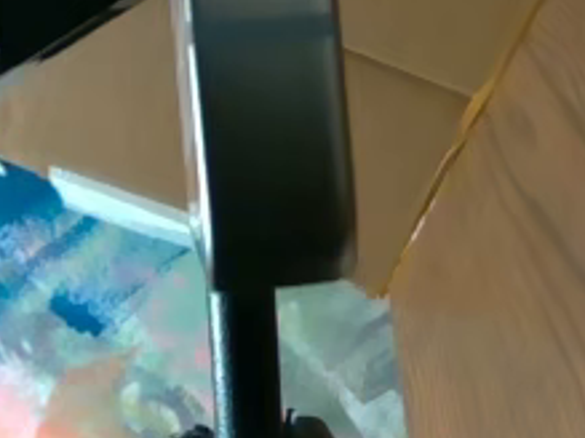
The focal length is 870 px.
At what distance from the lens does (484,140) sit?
0.717 m

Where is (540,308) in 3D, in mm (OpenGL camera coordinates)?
(147, -53, -531)

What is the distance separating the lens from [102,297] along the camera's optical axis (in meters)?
0.900

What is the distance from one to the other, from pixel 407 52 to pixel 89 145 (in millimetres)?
301

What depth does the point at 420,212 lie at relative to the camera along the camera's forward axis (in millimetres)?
806

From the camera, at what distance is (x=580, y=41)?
1.974ft

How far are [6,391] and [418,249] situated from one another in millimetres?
500

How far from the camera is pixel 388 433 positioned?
3.153ft

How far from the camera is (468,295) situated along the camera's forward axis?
0.643 metres

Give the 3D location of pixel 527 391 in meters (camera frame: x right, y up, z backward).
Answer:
(0.133, -0.098, -0.512)

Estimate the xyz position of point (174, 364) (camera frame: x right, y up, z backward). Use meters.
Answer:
(-0.128, -0.156, -0.936)

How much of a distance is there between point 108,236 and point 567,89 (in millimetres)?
470

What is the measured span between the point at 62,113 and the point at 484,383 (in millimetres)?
443

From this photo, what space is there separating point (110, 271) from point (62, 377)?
6.16 inches

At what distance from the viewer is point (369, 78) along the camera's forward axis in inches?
29.36

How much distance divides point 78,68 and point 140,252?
0.206 meters

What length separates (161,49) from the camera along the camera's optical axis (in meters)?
0.743

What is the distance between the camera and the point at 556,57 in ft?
2.080
